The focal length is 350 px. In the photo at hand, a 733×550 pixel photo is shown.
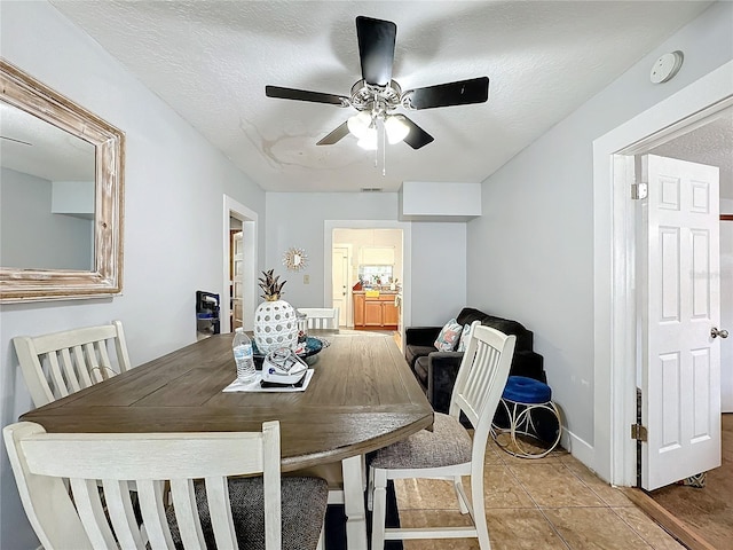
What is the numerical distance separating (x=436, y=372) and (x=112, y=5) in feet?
9.28

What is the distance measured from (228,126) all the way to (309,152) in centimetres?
74

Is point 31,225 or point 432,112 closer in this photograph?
point 31,225

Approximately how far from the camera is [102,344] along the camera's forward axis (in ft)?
5.17

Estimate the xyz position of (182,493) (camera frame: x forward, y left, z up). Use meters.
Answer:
(0.63, 0.33, -0.39)

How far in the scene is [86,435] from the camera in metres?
0.59

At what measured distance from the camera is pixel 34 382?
1.23m

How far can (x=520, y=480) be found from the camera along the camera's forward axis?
6.83 ft

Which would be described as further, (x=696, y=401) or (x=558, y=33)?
(x=696, y=401)

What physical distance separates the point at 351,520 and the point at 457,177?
3531 mm

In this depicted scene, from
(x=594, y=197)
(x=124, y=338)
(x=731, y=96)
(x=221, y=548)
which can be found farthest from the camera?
(x=594, y=197)

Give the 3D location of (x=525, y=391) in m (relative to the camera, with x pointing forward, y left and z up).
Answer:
(2.39, -1.08, -0.79)

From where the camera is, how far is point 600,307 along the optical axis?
2055 mm

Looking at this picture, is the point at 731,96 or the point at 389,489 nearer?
the point at 731,96

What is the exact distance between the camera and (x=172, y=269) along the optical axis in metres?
2.35

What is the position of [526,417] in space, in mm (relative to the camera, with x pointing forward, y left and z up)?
(2592, -1183, -1056)

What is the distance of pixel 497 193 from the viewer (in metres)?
3.70

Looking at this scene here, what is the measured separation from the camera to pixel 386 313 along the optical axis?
844cm

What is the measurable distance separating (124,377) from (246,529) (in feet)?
2.78

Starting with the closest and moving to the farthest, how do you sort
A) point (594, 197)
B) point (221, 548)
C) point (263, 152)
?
1. point (221, 548)
2. point (594, 197)
3. point (263, 152)

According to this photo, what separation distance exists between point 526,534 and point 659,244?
1644mm

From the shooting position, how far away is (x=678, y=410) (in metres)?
1.96

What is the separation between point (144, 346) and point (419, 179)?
313cm
